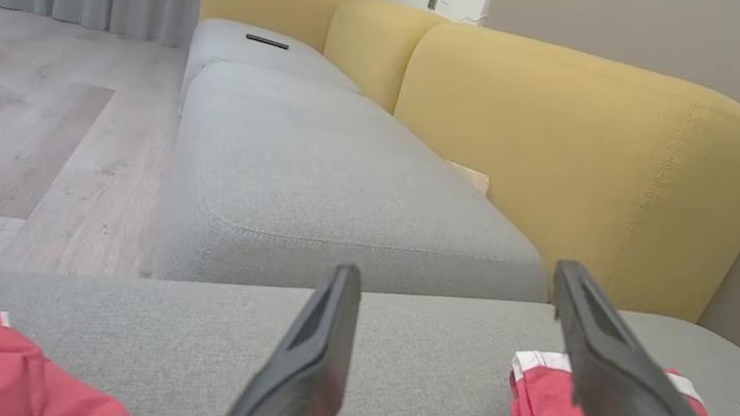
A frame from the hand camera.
Input: Check whether the distance from the camera to point [404, 254] exceeds 30cm. True or false?
Output: True.
Input: From where this photo was taken, how far away is point [381, 49]? Report lengths in cm. Just the number.
Output: 187.1
Input: Report the depth value at point [126, 27]. Report lengths in cm. Just the number.
Output: 335.3
Input: distance camera point [669, 130]
Report lengths in cm. Just the number.
Output: 69.6
Input: Farther one, point [676, 111] or point [199, 30]?
Output: point [199, 30]
Input: How far does point [704, 124] lie from the point of view of this shot? Report lengths in cm. Just the number.
Output: 68.4
Input: For the log: distance between point [676, 111] and point [669, 130]? Report lengths in cm. Just the number.
Output: 3.3
Input: How much is the distance from point [404, 254] to point [126, 27]? Report lengths in cm. Just the number.
Output: 327.8
